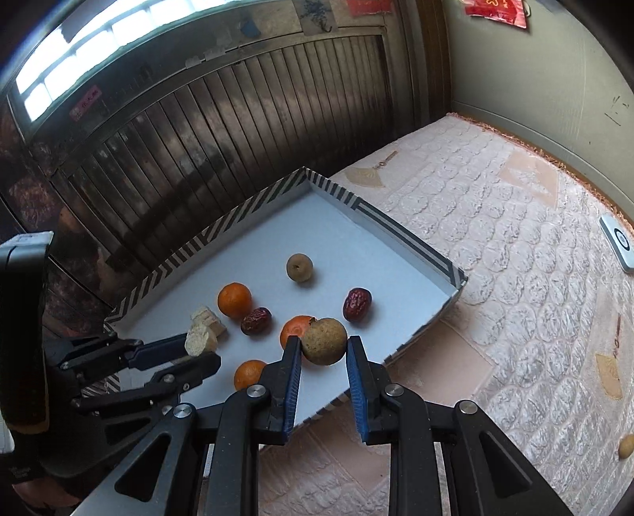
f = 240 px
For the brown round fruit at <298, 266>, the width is 0.023 meters.
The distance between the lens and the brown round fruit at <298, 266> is 0.208 meters.
